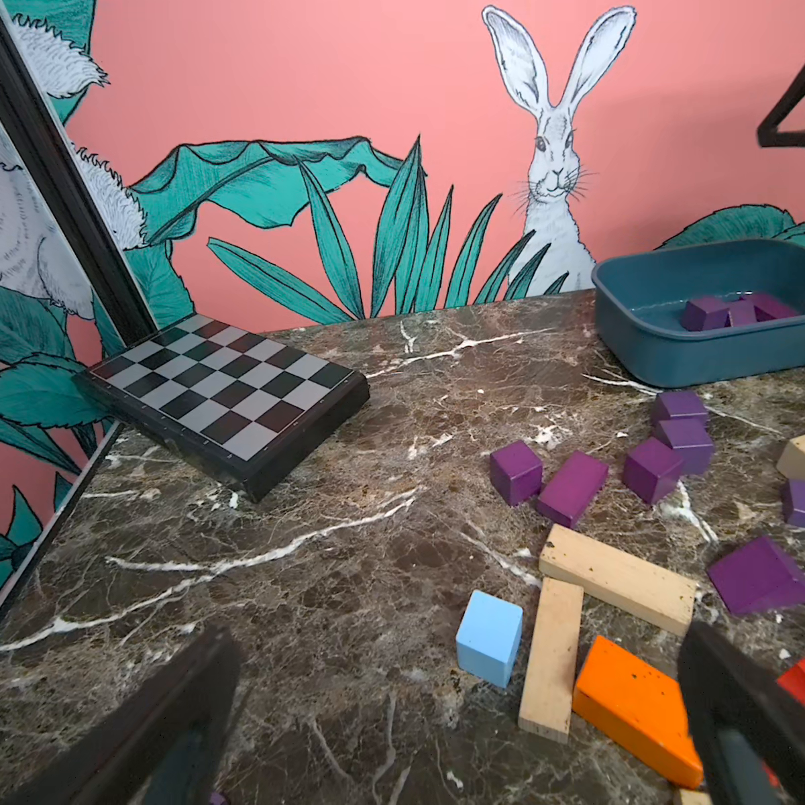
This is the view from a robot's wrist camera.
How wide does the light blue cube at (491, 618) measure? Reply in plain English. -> The true width of the light blue cube at (491, 618) is 3.2 centimetres.
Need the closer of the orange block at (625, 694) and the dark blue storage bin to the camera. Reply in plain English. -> Between the orange block at (625, 694) and the dark blue storage bin, the lens is nearest to the orange block.
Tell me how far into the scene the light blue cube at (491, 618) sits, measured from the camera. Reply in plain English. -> The estimated depth of the light blue cube at (491, 618) from the camera is 24.4 centimetres.
